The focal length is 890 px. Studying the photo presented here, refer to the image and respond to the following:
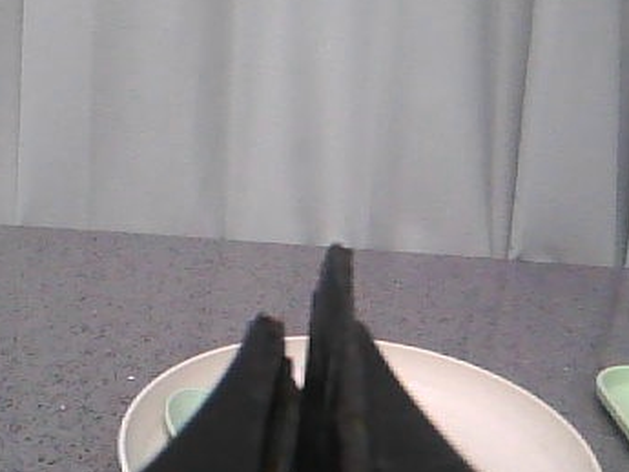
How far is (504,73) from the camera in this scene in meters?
0.77

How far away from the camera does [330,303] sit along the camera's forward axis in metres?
0.12

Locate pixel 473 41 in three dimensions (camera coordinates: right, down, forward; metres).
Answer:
(0.136, -0.167, 0.756)

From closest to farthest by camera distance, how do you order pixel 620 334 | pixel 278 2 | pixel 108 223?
pixel 620 334
pixel 278 2
pixel 108 223

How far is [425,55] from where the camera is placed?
2.484 ft

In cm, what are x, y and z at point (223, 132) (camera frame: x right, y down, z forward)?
(-7.9, -9.0, 76.7)

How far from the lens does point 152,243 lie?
2.538 feet

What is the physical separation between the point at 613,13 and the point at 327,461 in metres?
0.73

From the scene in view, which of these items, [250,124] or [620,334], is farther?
[250,124]

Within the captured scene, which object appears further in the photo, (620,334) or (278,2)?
(278,2)

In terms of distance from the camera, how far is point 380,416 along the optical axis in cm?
8.9

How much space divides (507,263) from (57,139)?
1.342ft

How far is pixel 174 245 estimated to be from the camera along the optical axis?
0.77 metres

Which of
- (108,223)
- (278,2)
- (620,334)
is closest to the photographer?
(620,334)

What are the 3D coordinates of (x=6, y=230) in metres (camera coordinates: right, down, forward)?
(-0.265, -0.005, 0.773)

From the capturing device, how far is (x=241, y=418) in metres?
0.09

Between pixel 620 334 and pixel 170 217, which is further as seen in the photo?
pixel 170 217

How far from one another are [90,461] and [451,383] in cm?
19.9

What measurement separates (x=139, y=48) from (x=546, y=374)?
16.37 inches

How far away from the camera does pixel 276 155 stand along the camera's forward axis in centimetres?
77.7

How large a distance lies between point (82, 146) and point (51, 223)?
0.07 meters

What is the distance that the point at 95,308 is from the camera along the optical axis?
2.047 feet

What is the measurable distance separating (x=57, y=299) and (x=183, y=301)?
87mm
